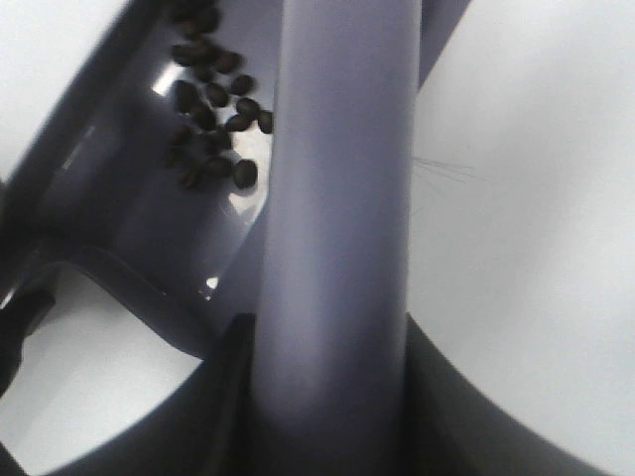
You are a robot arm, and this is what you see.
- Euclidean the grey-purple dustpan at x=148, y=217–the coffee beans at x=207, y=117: 4.5 cm
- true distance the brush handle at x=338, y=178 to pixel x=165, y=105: 11.6 cm
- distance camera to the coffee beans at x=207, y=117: 18.5 cm
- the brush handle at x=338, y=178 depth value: 9.4 cm
